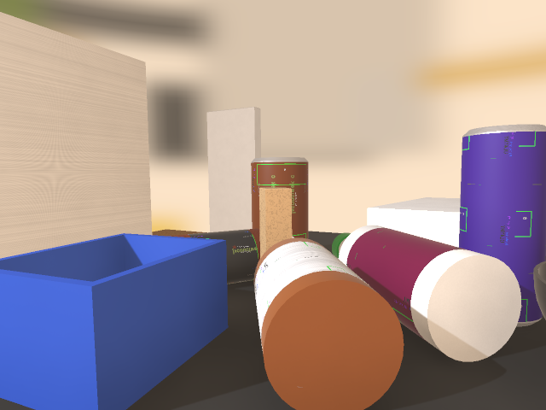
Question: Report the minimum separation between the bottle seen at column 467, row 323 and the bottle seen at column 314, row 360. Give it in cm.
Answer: 2

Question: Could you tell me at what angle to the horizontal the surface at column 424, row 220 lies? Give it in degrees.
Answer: 90

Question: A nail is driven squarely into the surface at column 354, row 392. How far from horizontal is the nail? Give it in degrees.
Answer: 0

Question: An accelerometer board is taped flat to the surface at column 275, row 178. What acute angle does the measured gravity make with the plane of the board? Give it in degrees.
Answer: 0

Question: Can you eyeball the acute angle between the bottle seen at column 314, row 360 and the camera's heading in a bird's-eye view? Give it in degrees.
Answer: 5

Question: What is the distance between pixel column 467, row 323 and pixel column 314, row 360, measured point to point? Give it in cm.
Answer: 10

